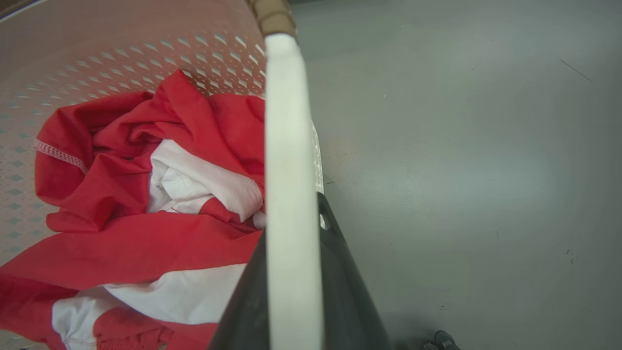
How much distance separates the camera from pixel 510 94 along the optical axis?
29.9cm

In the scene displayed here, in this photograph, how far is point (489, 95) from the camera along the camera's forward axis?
300 millimetres

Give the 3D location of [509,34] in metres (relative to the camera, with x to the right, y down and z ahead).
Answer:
(0.258, -0.208, 0.300)

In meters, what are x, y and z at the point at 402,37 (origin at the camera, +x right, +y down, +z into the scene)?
(0.116, -0.200, 0.301)

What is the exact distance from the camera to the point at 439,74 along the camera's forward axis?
0.301 meters

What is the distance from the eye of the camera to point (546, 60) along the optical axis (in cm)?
29.6

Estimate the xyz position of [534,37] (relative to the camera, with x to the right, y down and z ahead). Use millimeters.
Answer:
(293, -206, 298)

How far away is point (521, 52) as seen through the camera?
0.298 metres

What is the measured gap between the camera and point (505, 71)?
0.299m

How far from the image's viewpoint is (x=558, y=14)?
295 mm

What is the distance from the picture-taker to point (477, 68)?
0.299 meters

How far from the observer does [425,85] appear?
11.89 inches
